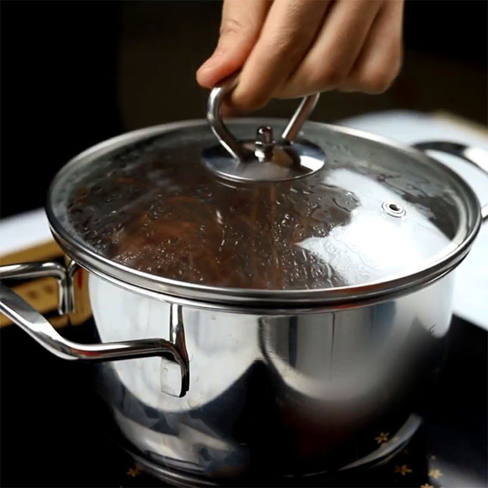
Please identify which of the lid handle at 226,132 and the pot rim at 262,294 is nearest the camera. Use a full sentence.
Looking at the lid handle at 226,132 and the pot rim at 262,294, the camera sits closer to the pot rim.

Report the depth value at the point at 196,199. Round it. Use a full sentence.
The estimated depth of the point at 196,199 from the camera is 60 cm.

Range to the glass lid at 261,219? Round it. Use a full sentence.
The range from the camera to the glass lid at 261,219 is 58 cm.

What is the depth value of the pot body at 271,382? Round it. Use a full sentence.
The estimated depth of the pot body at 271,382 from the camera is 56 cm.

